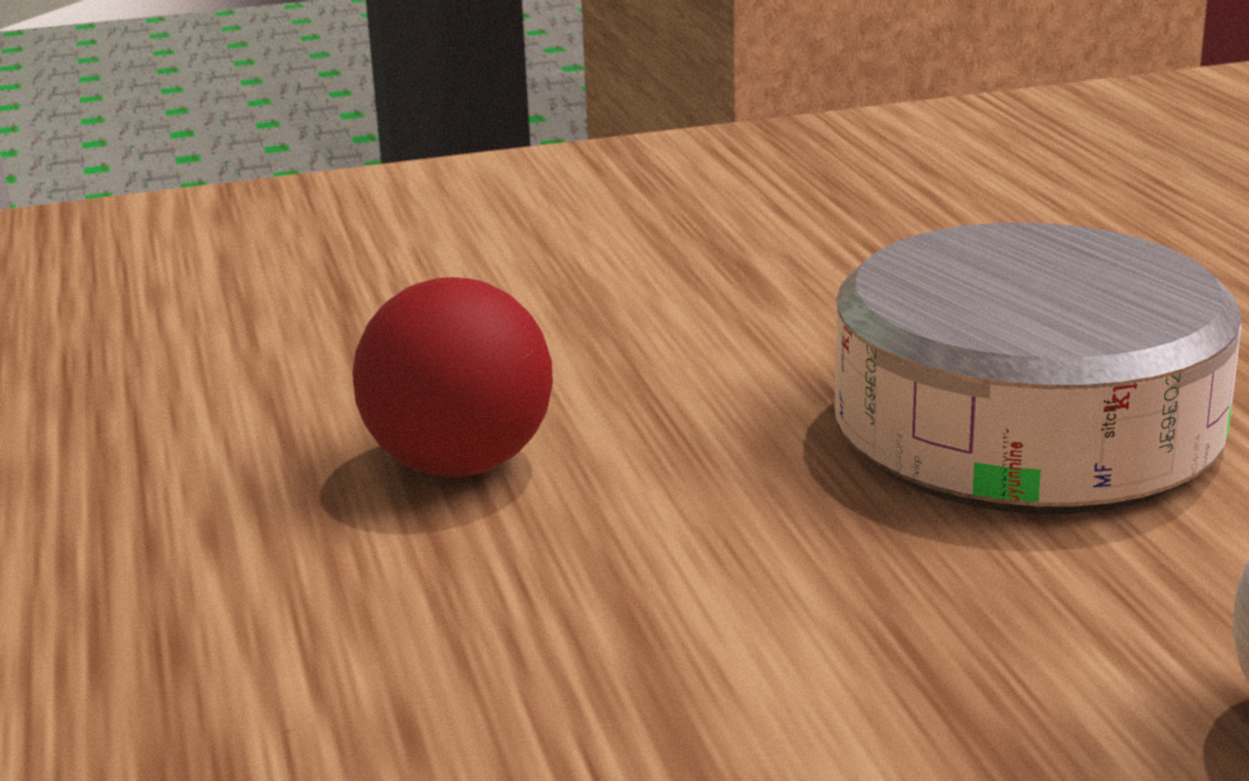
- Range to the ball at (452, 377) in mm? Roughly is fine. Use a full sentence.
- The ball at (452, 377) sits 372 millimeters from the camera.
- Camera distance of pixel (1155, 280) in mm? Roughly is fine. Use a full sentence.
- In this image, the depth of pixel (1155, 280) is roughly 393 millimeters.
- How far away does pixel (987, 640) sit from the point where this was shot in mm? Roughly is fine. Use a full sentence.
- The distance between the lens and pixel (987, 640) is 333 millimeters.
